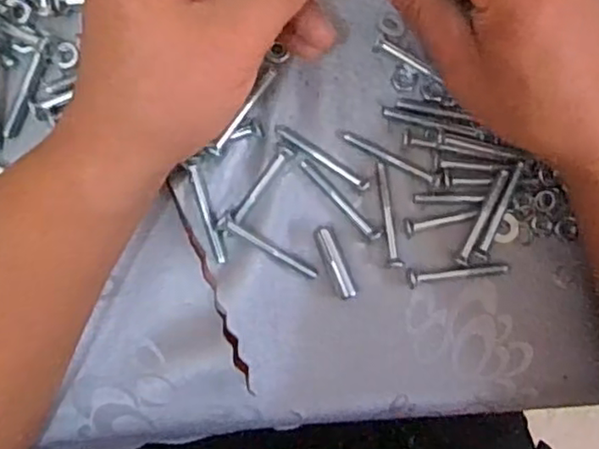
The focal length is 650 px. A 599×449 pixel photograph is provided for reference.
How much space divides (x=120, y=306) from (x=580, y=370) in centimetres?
24.9

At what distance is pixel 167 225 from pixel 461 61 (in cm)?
17.2

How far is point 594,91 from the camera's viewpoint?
256 mm

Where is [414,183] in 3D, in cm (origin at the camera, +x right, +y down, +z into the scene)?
(6.2, -2.2, 34.6)

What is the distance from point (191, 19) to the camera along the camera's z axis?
0.832 feet

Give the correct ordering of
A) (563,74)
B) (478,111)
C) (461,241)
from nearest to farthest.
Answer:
1. (563,74)
2. (478,111)
3. (461,241)

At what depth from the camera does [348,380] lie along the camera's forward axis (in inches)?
13.92

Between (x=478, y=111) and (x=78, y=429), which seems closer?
(x=478, y=111)

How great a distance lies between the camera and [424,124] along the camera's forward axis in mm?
337

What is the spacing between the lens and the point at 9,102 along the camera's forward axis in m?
0.351

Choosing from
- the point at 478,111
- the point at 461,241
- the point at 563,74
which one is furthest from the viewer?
the point at 461,241

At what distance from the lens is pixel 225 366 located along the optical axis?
347 mm

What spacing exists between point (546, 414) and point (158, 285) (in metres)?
0.962

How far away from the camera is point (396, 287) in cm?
35.1

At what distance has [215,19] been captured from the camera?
10.08 inches

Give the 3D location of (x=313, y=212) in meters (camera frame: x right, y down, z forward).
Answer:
(0.008, -0.006, 0.350)

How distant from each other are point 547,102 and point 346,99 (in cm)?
12.1

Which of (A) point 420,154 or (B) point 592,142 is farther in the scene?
(A) point 420,154

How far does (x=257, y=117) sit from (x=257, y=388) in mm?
142

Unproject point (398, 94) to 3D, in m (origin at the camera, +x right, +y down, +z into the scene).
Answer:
(0.054, -0.070, 0.345)

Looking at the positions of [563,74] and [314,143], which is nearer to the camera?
[563,74]

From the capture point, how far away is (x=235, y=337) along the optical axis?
350 millimetres

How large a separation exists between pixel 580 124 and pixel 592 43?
0.110 feet
